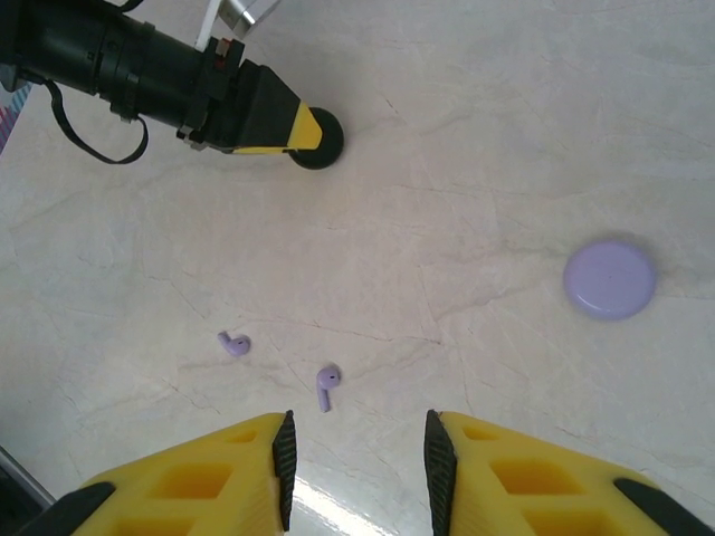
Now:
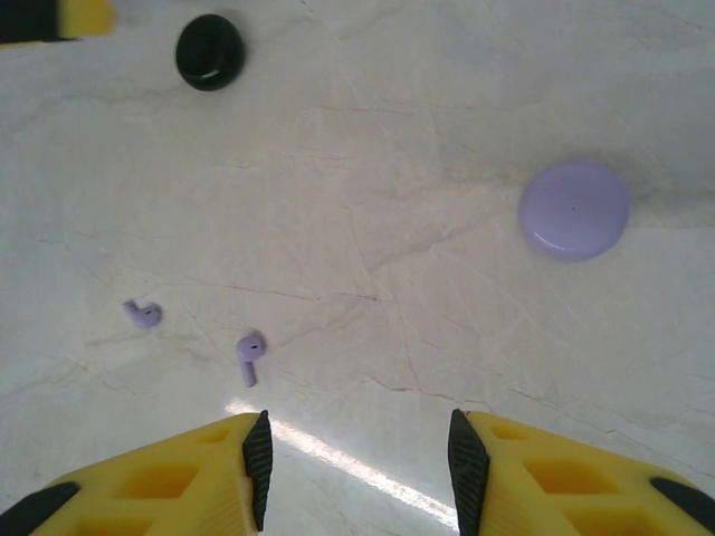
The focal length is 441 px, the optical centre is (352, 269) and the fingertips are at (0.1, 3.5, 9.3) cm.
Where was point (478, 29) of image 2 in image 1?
[532, 135]
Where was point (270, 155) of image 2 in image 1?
[356, 220]
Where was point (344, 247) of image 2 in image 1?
[415, 298]
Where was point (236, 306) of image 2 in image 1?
[317, 342]
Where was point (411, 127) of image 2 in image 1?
[475, 206]
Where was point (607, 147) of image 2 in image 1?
[636, 232]
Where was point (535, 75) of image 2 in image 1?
[578, 172]
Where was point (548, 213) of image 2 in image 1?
[588, 280]
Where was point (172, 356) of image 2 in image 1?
[256, 382]
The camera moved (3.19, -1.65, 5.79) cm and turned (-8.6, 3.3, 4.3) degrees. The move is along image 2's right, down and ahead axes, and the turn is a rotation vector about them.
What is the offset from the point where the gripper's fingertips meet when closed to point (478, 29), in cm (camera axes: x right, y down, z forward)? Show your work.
Match in image 1: (532, 135)
Lens distortion: small
Corrected for the turn = (532, 135) rotated by (8.6, -3.3, -4.3) degrees = (500, 49)
Parallax in x = 500 - 478 = 22 px
Pixels from centre = 500 - 352 = 148 px
Depth = (focal length × move right - pixels from centre × move ahead) / parallax = (441 × 3.19 - 148 × 5.79) / 22 = (1406.79 - 856.92) / 22 = 549.87 / 22 = 25.0 cm
Right of the camera ≈ 7.3 cm
Down from the camera ≈ -13.7 cm
Offset = (right, down, depth) - fingertips = (7.3, -13.7, 25.0) - (0.1, 3.5, 9.3) = (7.2, -17.2, 15.7) cm
Between the fingers? no
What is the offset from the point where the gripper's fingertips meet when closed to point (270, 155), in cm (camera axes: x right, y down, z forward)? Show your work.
Match in image 1: (356, 220)
Lens distortion: small
Corrected for the turn = (356, 220) rotated by (8.6, -3.3, -4.3) degrees = (324, 152)
Parallax in x = 324 - 270 = 54 px
Pixels from centre = 324 - 352 = -28 px
Depth = (focal length × move right - pixels from centre × move ahead) / parallax = (441 × 3.19 - (-28) × 5.79) / 54 = (1406.79 - (-162.12)) / 54 = 1568.91 / 54 = 29.1 cm
Right of the camera = (x - centre x) × depth / focal length = (270 - 352) × 29.1 / 441 = -5.4 cm
Down from the camera = (y - centre y) × depth / focal length = (155 - 269) × 29.1 / 441 = -7.5 cm
Offset = (right, down, depth) - fingertips = (-5.4, -7.5, 29.1) - (0.1, 3.5, 9.3) = (-5.5, -11.0, 19.8) cm
Between the fingers? no
